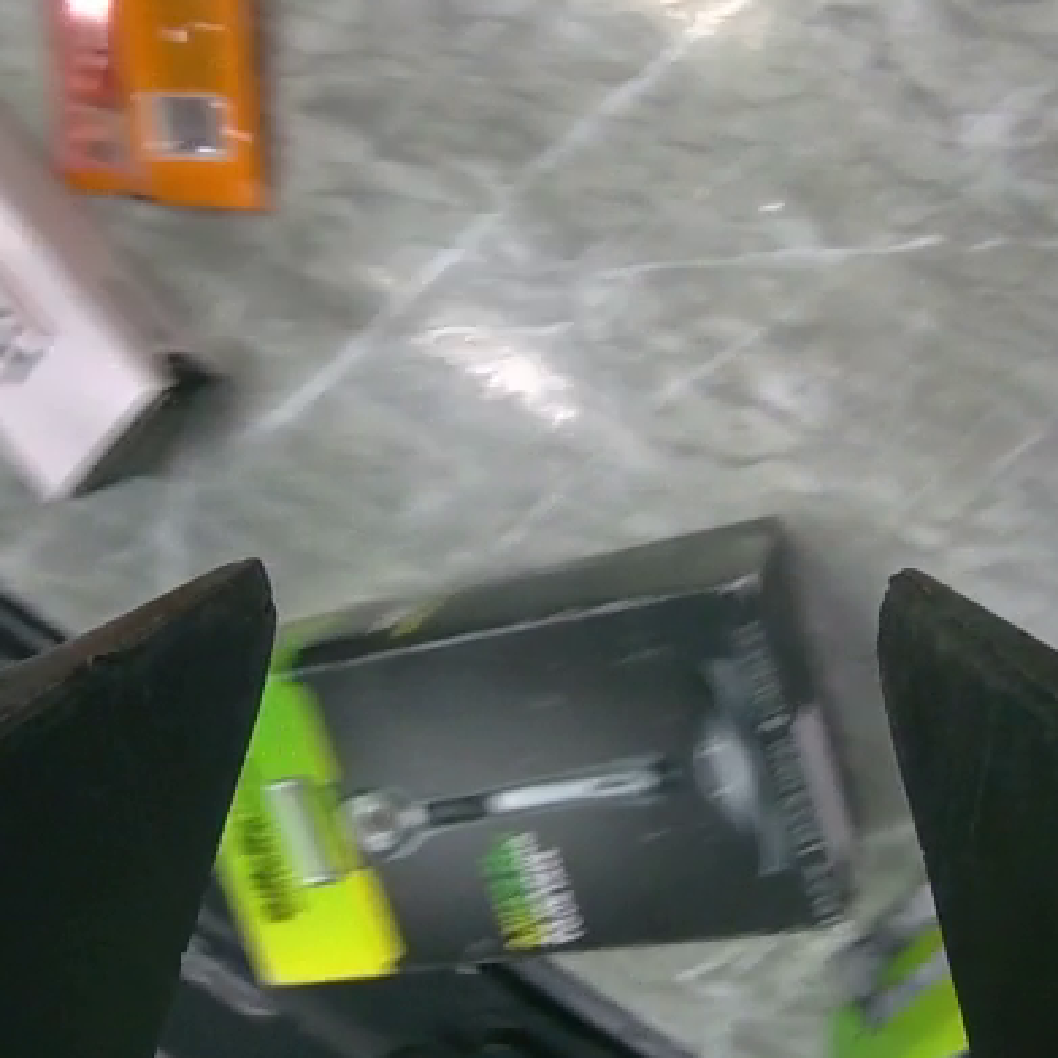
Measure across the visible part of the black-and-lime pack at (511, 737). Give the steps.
Physical span ≈ 10.3 cm
Edge pixels: (478, 588), (558, 950)
Span in pixels = √((558 − 478)² + (950 − 588)²) = 371 px
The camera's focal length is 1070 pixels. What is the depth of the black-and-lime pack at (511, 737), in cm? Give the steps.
Depth = focal length × physical span / span in pixels = 1070 × 10.3 / 371 = 29.7 cm
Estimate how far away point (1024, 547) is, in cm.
29.1
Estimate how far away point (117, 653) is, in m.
0.108
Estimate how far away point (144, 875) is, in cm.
11.1
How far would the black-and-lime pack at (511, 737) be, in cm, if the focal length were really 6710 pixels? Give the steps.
Depth = focal length × physical span / span in pixels = 6710 × 10.3 / 371 = 186.3 cm
